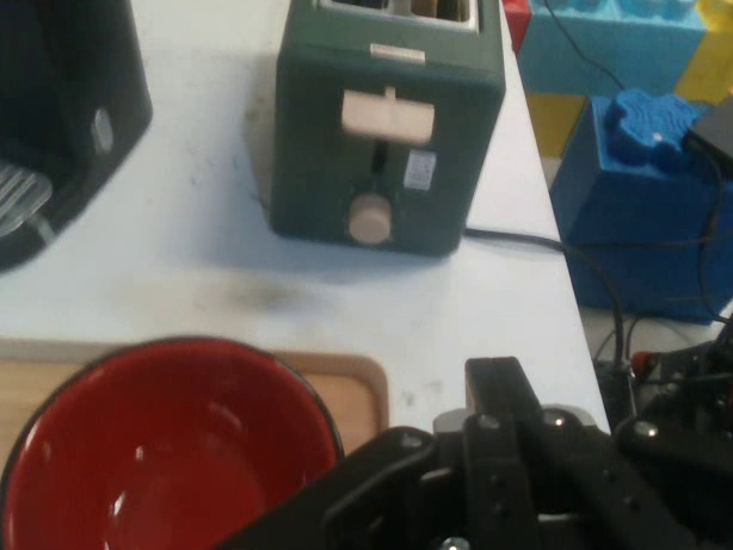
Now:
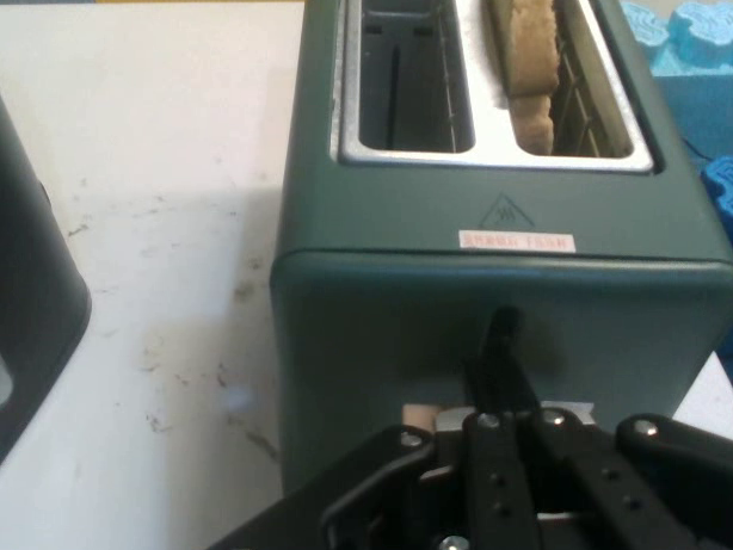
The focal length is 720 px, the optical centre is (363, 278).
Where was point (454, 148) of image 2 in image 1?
[382, 13]
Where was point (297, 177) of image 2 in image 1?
[294, 12]
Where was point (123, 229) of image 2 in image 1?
[173, 68]
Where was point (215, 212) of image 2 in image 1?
[236, 65]
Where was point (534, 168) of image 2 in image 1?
[416, 22]
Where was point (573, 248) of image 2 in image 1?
[423, 58]
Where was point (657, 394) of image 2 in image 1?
[469, 151]
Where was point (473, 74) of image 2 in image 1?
out of view
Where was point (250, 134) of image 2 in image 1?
[263, 15]
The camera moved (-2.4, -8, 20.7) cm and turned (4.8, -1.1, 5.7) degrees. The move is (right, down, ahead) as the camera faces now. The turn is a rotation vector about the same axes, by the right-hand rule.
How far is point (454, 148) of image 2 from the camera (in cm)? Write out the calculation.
Same point in image 1: (382, 13)
Lens distortion: small
With the camera's turn undone = (382, 13) rotated by (-4.8, 1.1, -5.7) degrees = (372, 78)
Disparity in x = 372 - 454 = -82 px
Pixels from centre = 372 - 363 = 9 px
Depth = (focal length * move right - pixels from centre * move ahead) / disparity = (720 * (-2.4) - 9 * 20.7) / (-82) = (-1728 - 186.3) / (-82) = -1914.3 / (-82) = 23.3 cm
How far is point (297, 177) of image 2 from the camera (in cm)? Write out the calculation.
Same point in image 1: (294, 12)
Lens distortion: small
With the camera's turn undone = (294, 12) rotated by (-4.8, 1.1, -5.7) degrees = (287, 86)
Disparity in y = 86 - 177 = -91 px
Pixels from centre = 86 - 278 = -192 px
Depth = (focal length * move down - pixels from centre * move ahead) / disparity = (720 * (-8) - (-192) * 20.7) / (-91) = (-5760 - (-3974.4)) / (-91) = -1785.6 / (-91) = 19.6 cm
